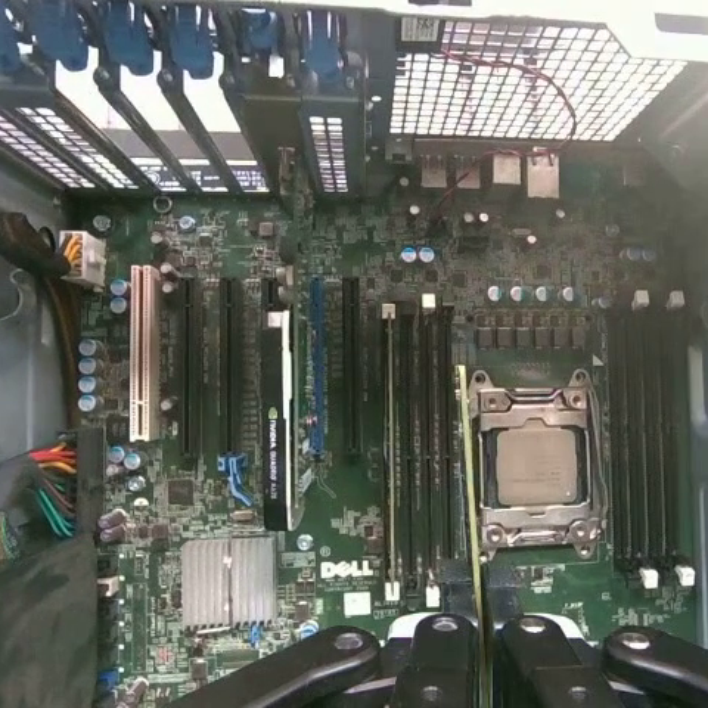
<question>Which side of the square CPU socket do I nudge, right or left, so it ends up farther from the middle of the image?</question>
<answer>left</answer>
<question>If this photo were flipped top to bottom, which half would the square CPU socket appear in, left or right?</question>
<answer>right</answer>
